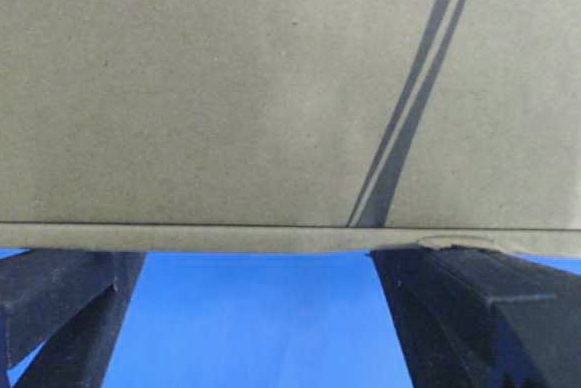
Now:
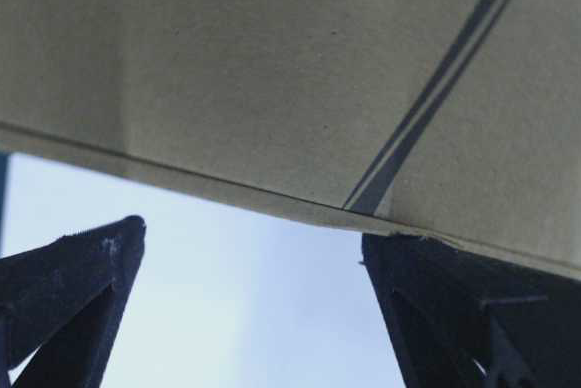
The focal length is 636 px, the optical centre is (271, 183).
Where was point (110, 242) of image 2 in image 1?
on the gripper
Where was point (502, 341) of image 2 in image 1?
on the gripper
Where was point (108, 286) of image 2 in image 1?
on the gripper
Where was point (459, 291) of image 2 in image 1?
on the gripper
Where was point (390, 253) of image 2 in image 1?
on the gripper
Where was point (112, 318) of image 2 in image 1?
on the gripper
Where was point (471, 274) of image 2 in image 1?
on the gripper
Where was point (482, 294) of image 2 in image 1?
on the gripper
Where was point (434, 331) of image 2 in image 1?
on the gripper
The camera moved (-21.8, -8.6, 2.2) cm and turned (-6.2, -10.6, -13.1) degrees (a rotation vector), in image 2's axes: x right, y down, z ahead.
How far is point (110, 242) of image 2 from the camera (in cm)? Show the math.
Match in image 1: it moves with the camera, so can't triangulate
Estimated depth ~ 13.8 cm
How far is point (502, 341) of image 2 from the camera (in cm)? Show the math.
Match in image 1: it moves with the camera, so can't triangulate
Estimated depth ~ 8.9 cm
